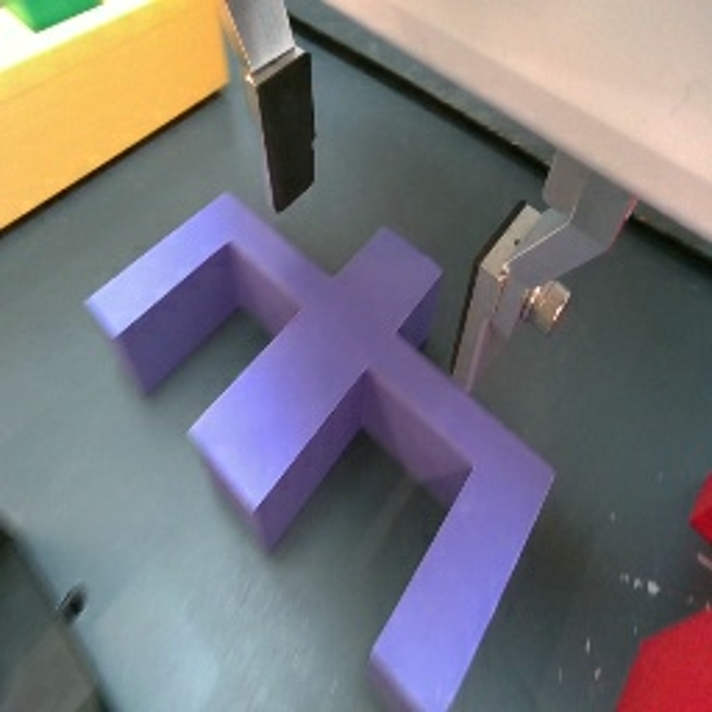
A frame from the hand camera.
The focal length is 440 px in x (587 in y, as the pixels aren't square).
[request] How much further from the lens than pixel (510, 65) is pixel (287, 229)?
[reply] Roughly 162mm
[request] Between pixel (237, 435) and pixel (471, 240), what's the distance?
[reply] Roughly 149mm
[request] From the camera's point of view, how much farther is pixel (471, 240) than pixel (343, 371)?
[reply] Roughly 78mm
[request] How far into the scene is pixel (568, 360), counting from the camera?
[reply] Roughly 193mm
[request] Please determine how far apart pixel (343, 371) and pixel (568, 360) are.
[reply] Roughly 110mm
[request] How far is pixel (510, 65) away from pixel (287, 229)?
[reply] Roughly 173mm
